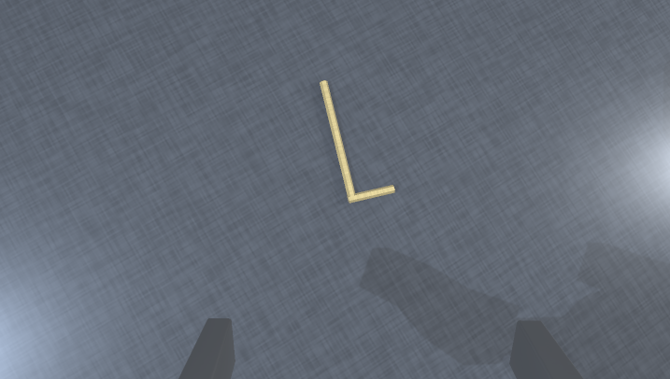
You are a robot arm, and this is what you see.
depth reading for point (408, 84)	23.1 cm
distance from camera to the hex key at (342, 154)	21.9 cm
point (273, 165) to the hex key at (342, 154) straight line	3.2 cm
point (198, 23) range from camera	22.3 cm
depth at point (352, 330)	21.2 cm
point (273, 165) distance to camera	21.8 cm
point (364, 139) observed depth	22.5 cm
